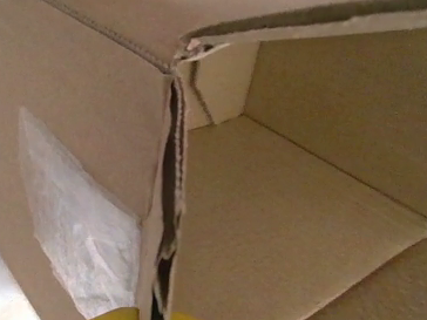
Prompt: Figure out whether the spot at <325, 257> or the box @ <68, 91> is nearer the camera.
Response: The box @ <68, 91> is closest.

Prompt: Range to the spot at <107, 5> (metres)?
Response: It's roughly 0.103m from the lens.

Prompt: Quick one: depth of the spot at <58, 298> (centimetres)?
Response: 15.3cm from the camera.

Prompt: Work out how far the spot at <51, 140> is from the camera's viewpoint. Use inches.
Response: About 4.9in from the camera.

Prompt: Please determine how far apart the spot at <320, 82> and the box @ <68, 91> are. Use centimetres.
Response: Roughly 22.0cm.

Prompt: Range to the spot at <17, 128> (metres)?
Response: Somewhere near 0.142m.

